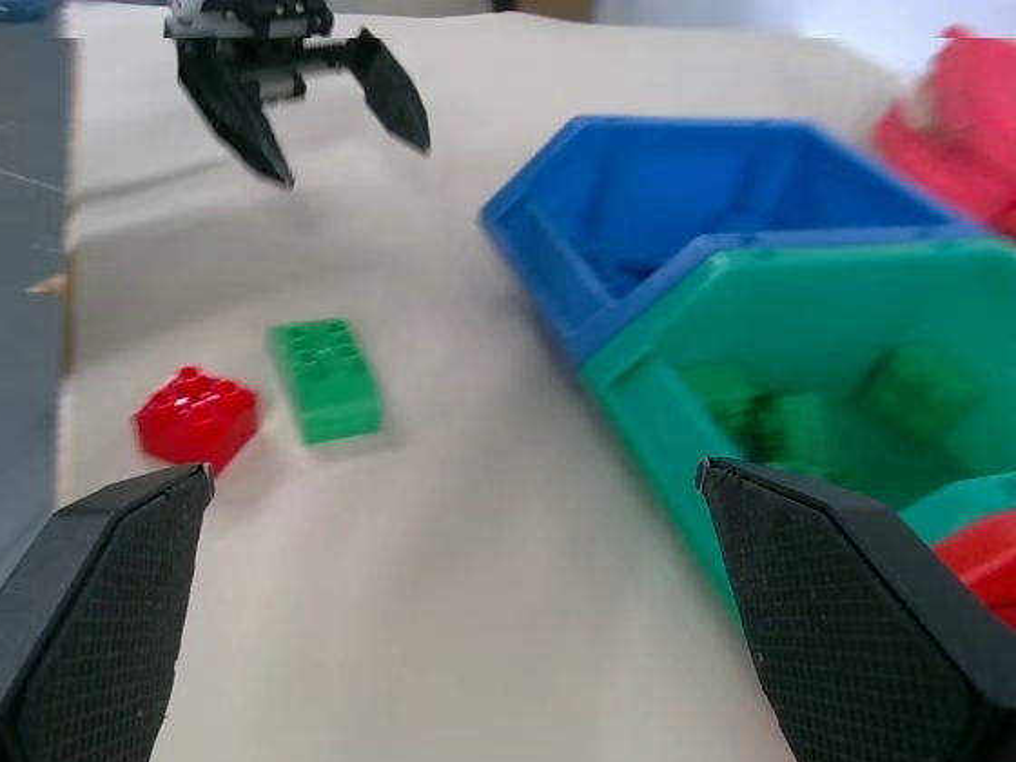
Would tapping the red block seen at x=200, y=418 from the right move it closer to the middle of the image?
no
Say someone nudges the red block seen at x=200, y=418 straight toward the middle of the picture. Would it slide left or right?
right
